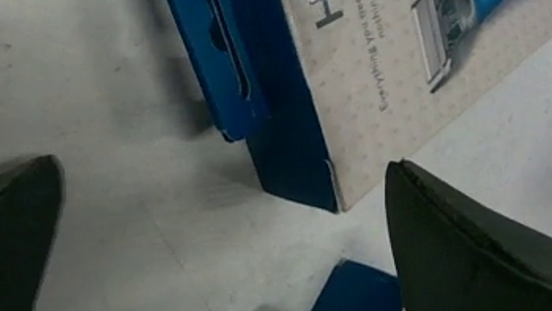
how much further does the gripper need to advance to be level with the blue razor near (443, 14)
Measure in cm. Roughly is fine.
Around 6 centimeters to go.

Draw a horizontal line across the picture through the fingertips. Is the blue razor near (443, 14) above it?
Yes.

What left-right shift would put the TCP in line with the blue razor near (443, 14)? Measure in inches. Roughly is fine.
3 inches right, roughly.

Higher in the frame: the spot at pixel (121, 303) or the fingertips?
In the frame, the fingertips appear higher than the spot at pixel (121, 303).

